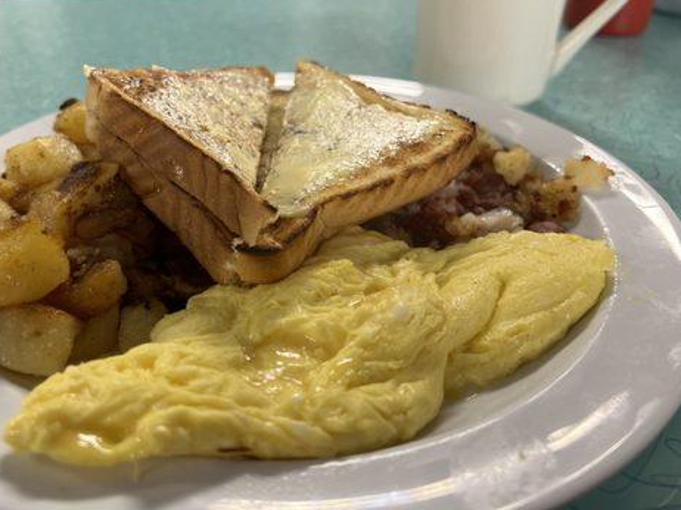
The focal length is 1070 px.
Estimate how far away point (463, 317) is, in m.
0.309
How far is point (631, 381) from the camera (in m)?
0.291
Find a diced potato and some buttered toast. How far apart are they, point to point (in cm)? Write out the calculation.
Diced potato: pixel (12, 267), depth ≈ 30.9 cm
Buttered toast: pixel (294, 156), depth ≈ 37.3 cm
Gap in the image plane ≈ 8.9 cm
Depth gap = 37.3 - 30.9 = 6.4 cm
Total distance = sqrt(gap in the image plane^2 + depth gap^2) = sqrt(8.9^2 + 6.4^2) = 11.0 cm
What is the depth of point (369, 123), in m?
0.396
